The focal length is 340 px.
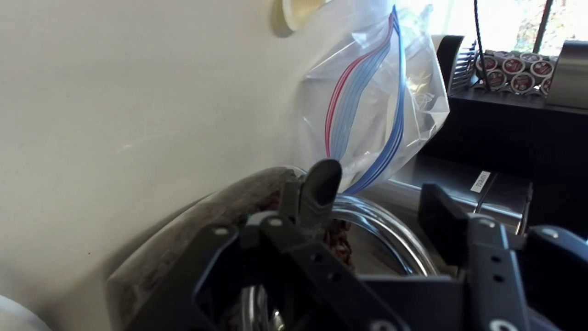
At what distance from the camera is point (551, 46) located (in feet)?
13.722

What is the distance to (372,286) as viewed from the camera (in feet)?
0.306

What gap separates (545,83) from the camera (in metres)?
0.813

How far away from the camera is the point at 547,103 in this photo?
0.667 meters

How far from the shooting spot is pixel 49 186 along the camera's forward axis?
180 mm

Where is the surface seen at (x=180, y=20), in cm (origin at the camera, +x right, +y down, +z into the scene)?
(-7.4, -9.4, 21.7)

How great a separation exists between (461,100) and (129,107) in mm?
653

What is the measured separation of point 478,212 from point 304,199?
0.337 meters

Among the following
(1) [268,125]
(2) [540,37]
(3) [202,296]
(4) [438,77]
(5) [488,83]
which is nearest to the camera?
(3) [202,296]

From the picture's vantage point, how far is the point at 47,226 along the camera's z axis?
7.24 inches

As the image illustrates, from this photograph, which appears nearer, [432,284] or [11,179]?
[432,284]

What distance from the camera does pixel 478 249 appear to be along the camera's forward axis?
99 millimetres

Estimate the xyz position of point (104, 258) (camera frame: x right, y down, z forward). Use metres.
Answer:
(-0.122, 0.058, 0.215)

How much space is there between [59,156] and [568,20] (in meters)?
5.404

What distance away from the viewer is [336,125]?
12.35 inches

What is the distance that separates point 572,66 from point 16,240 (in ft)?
2.785

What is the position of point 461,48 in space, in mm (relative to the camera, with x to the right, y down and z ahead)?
(340, -242, 692)

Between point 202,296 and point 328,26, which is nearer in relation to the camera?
point 202,296

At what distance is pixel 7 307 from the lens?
0.537ft

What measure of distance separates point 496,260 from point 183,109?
8.07 inches

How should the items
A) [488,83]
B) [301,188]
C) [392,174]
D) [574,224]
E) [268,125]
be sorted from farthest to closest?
[488,83]
[574,224]
[392,174]
[268,125]
[301,188]

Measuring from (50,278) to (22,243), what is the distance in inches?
1.12

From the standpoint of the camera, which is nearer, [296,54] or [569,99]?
[296,54]
